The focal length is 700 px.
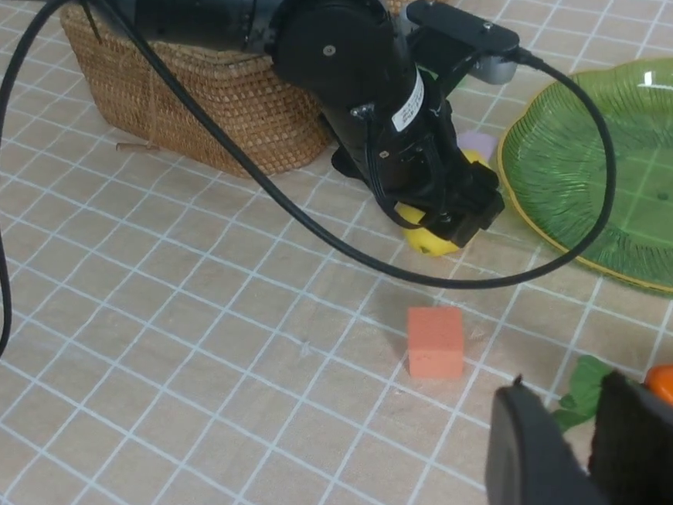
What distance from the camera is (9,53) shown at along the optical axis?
0.835 m

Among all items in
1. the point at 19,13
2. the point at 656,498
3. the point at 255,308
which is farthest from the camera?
the point at 19,13

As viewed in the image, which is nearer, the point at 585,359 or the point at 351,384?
the point at 585,359

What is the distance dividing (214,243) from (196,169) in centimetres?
10.0

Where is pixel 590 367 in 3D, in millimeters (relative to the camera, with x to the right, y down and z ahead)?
(147, 67, 416)

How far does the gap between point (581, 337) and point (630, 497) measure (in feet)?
1.379

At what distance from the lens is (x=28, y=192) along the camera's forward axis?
666 mm

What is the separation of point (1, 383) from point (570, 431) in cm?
41.2

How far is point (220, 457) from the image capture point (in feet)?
1.528

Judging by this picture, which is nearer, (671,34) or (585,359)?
(585,359)

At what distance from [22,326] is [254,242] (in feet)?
0.665

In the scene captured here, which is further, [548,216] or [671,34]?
[671,34]

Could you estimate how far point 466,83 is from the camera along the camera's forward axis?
69.1 cm

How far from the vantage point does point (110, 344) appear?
53.8 cm

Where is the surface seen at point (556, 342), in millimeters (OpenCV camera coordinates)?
(152, 62, 496)

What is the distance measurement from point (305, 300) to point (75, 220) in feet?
0.797

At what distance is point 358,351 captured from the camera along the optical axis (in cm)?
50.9

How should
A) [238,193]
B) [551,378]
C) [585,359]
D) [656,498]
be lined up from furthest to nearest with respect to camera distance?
1. [238,193]
2. [551,378]
3. [585,359]
4. [656,498]

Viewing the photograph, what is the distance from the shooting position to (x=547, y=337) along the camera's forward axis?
0.500 meters

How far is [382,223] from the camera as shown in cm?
58.7

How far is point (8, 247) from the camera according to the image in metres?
0.620

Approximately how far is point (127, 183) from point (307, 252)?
204 millimetres

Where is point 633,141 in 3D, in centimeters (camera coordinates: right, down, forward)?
(24.9, -9.2, 61.0)
